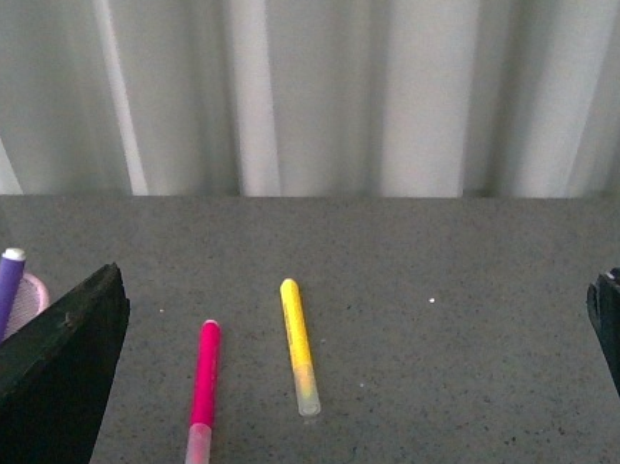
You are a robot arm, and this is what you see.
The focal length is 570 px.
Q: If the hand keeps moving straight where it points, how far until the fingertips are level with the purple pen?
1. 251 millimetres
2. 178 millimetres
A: 2.
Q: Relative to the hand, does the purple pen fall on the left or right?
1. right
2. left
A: 2.
